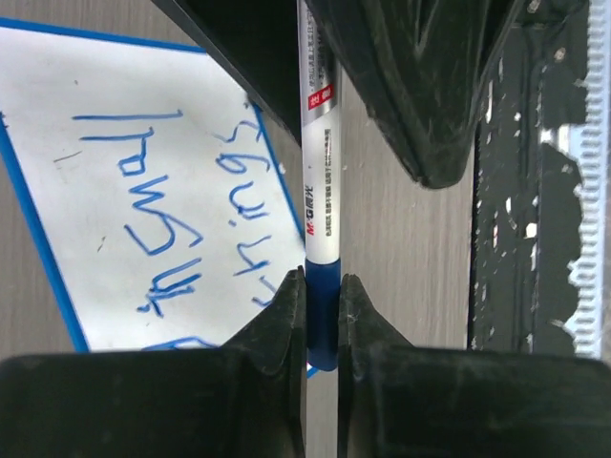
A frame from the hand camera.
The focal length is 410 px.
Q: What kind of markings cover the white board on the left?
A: Blue handwriting
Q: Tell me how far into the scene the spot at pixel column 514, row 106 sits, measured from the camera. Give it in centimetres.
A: 40.2
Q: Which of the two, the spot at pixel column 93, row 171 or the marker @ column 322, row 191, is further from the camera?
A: spot at pixel column 93, row 171
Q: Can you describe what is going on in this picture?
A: A white marker with a dark blue end is held upright in the photo between black gripper parts. Behind it, a white board with a blue edge and blue handwriting lies on a brownish-grey surface. A black object with a pale ridged strip is on the right.
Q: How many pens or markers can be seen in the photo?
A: There is one marker in view.
